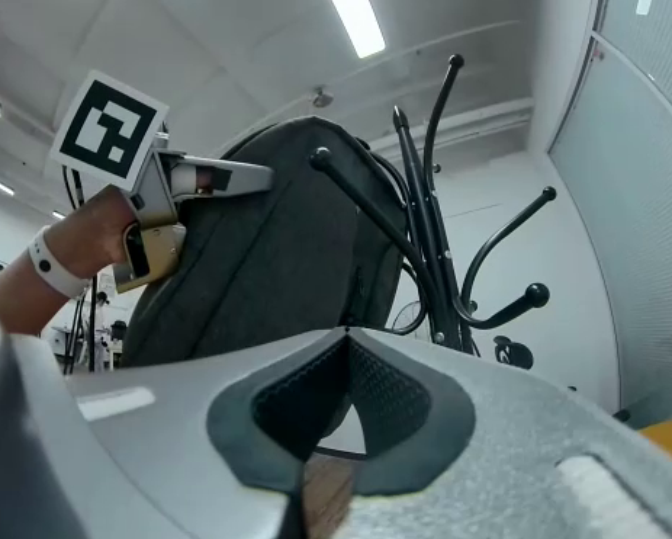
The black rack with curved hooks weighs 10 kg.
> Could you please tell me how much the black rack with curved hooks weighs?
10 kg
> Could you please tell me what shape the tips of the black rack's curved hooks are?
Round, like balls
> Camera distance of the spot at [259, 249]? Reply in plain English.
The camera's distance to the spot at [259, 249] comes out to 21 centimeters.
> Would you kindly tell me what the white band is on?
The white band is on the person's wrist.
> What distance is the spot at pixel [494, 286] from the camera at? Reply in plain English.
The camera's distance to the spot at pixel [494, 286] comes out to 149 centimeters.
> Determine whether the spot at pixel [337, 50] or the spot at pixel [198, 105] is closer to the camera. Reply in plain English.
In this photo, of the spot at pixel [337, 50] and the spot at pixel [198, 105], the one closer to the camera is the spot at pixel [337, 50].
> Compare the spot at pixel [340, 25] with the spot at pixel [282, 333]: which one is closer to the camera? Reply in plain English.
Between the spot at pixel [340, 25] and the spot at pixel [282, 333], the one closer to the camera is the spot at pixel [282, 333].
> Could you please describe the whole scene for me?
This is a low, wide-angle view of a bright indoor room with white walls and a lit ceiling. A person's hand wearing a gripper device with a black-and-white square marker is holding a large dark grey fabric item near a black stand with curved hooks. Part of another grey gripper fills the bottom of the view.
